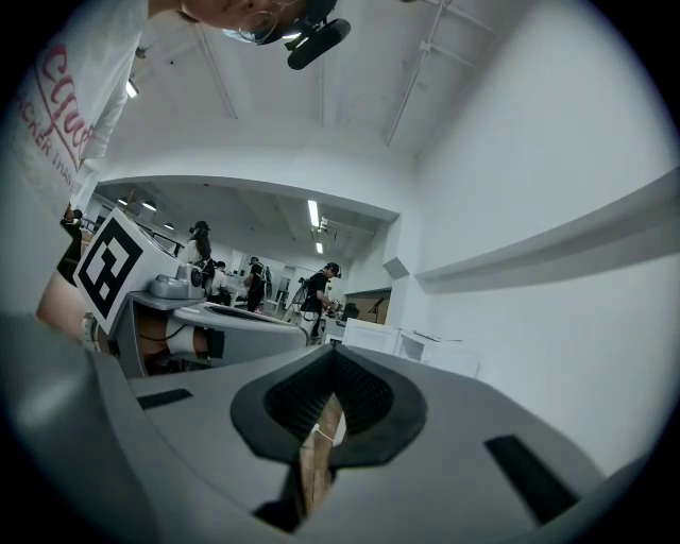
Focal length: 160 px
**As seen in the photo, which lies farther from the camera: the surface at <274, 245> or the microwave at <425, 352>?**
surface at <274, 245>

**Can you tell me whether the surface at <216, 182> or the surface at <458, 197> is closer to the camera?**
surface at <458, 197>

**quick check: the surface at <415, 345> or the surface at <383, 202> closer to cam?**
surface at <415, 345>

